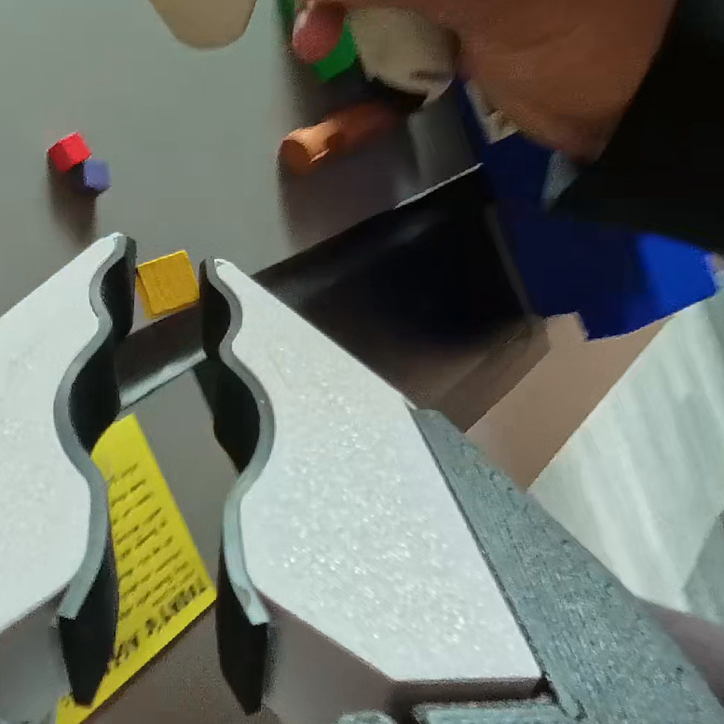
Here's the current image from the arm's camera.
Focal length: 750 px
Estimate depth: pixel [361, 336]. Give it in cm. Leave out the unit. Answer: 37.9
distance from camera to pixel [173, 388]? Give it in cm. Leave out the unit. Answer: 28.5
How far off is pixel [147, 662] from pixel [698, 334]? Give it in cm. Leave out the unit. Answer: 295.7
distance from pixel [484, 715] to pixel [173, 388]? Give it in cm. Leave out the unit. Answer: 23.4
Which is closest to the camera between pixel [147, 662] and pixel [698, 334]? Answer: pixel [147, 662]
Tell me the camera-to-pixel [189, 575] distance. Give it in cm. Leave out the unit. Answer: 27.7
